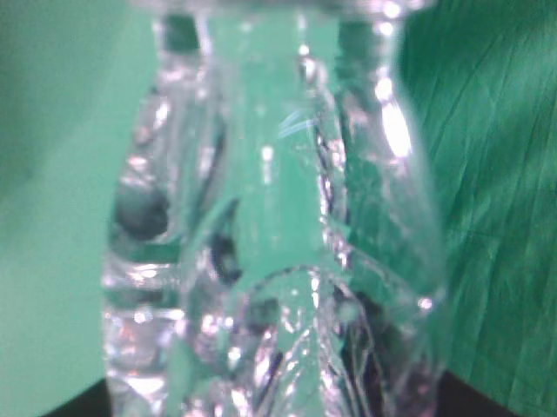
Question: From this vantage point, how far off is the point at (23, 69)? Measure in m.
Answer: The point at (23, 69) sits about 0.158 m away.

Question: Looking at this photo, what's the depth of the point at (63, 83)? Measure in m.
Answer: The depth is 0.174 m.

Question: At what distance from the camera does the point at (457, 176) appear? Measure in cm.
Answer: It's about 39.6 cm away.

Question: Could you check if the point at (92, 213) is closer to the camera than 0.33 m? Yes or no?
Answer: Yes.

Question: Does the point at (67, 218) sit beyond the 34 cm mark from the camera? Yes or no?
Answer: No.

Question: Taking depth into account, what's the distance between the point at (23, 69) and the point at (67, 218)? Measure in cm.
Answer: roughly 6.3 cm

